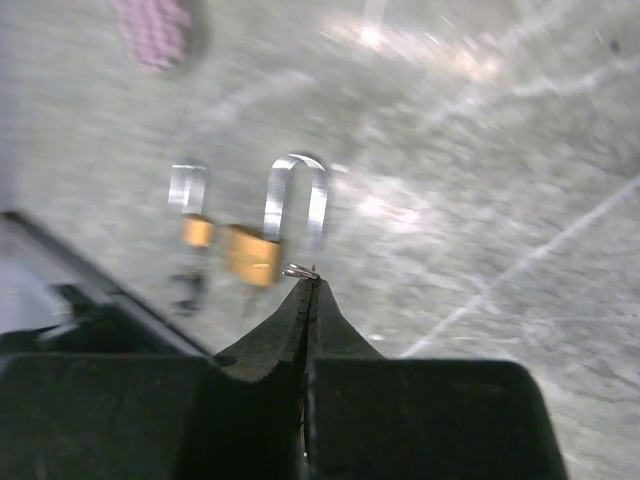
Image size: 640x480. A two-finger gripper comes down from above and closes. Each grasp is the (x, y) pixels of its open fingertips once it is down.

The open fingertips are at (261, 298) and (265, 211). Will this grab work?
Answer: Yes

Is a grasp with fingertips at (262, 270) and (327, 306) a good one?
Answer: No

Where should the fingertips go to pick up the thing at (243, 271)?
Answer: [[224, 242], [291, 270]]

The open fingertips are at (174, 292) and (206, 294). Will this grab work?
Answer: Yes

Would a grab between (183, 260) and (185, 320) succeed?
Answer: Yes

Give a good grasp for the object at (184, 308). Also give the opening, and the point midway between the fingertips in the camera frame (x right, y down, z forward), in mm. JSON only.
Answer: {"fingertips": [[169, 283], [213, 308]], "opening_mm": 67, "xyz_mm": [-149, 62, 428]}

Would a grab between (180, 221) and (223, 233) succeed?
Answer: Yes

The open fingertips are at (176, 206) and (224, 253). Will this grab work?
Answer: Yes

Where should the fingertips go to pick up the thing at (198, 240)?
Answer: [[191, 201], [209, 254]]

